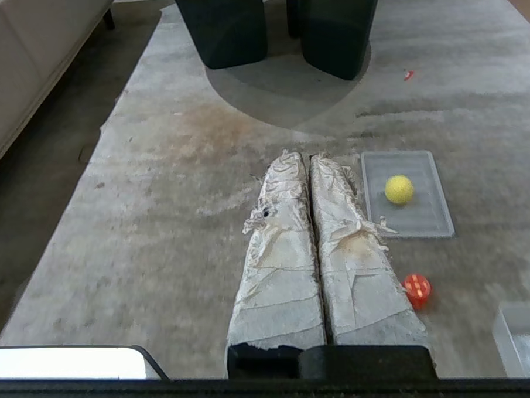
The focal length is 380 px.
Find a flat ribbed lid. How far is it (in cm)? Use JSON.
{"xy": [427, 223], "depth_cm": 85.8}
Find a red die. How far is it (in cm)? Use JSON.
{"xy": [416, 288], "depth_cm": 70.6}
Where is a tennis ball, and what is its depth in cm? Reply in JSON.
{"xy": [399, 190], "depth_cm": 86.1}
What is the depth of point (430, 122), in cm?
108.8
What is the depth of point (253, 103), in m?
1.226
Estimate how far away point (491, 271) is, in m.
0.769
